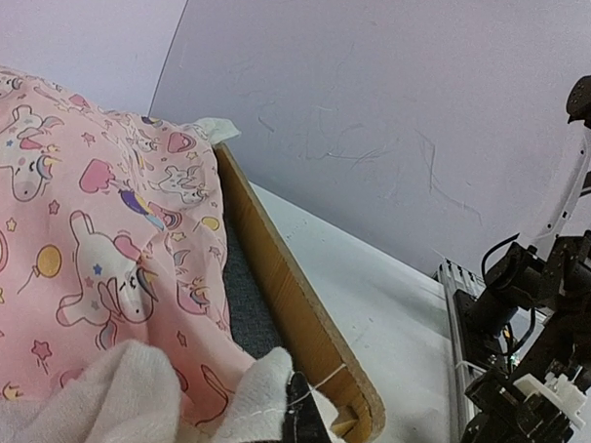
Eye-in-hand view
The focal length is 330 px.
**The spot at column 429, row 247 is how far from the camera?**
0.618 metres.

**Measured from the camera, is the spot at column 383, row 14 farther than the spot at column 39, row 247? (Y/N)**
Y.

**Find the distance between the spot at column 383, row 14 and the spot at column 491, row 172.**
0.353 metres.

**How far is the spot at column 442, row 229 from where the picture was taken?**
0.601 metres.

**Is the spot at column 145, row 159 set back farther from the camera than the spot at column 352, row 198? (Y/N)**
N.

